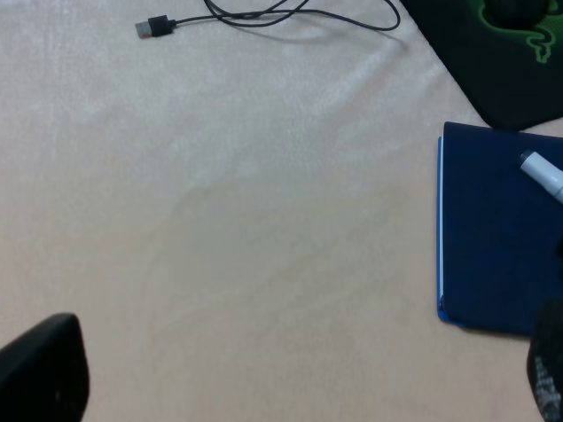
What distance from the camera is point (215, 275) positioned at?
0.37 metres

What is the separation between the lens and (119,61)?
0.47 metres

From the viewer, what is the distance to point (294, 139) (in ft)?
1.42

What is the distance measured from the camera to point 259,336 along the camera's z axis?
35.2cm

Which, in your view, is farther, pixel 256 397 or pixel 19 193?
pixel 19 193

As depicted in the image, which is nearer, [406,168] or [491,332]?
[491,332]

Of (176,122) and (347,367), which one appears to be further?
(176,122)

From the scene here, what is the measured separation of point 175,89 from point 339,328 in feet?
0.80

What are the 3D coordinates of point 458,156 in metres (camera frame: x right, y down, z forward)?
(0.134, -0.041, 0.410)

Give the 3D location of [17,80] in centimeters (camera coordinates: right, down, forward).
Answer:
(-22.3, -11.1, 45.9)

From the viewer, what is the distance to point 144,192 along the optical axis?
1.330ft

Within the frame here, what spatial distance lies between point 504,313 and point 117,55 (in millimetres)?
373

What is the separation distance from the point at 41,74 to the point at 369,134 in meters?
0.28

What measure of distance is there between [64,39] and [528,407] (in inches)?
18.29

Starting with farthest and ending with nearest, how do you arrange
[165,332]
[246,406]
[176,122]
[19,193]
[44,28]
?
[44,28], [176,122], [19,193], [165,332], [246,406]

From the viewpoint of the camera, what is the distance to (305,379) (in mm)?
339

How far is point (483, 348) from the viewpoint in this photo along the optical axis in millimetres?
350

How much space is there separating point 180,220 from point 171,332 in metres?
0.08

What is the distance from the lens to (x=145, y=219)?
39.4cm

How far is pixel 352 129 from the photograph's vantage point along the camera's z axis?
439 mm

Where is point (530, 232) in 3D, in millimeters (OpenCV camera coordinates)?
(173, 15, 379)

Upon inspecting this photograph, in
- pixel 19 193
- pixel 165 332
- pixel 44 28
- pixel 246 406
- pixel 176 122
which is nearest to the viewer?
pixel 246 406

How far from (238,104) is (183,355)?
0.695ft
